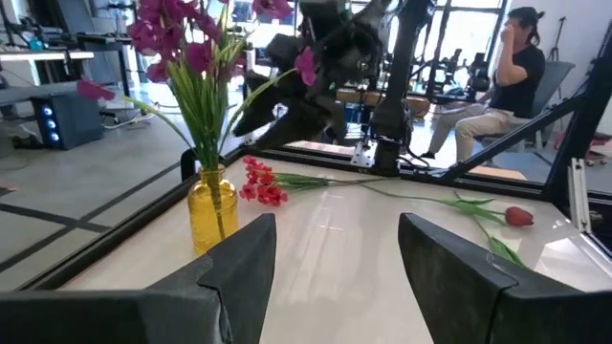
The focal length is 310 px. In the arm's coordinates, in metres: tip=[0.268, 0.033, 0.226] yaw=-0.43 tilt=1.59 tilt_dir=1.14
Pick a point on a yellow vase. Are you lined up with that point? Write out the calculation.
Yellow vase: pixel (207, 216)
Spot straight below the gripper: below the picture
Gap right in the picture ≈ -0.130 m
Gap up in the picture ≈ 0.260 m
Picture right, in the arm's axes = (cos(yaw), sin(yaw)) = (cos(-0.43), sin(-0.43)) = (0.909, -0.417)
Picture up, in the arm's axes = (-sin(yaw), cos(yaw)) = (0.417, 0.909)
Move = gap right × picture right + gap up × picture up = -0.130 × (0.909, -0.417) + 0.260 × (0.417, 0.909) = (-0.010, 0.291) m
New position = tip + move = (0.268, 0.033) + (-0.010, 0.291) = (0.258, 0.324) m
Length of the move = √((-0.010)² + 0.291²) = 0.291 m
Lined up (within 0.02 m)? 0.291 ≥ 0.02, so no
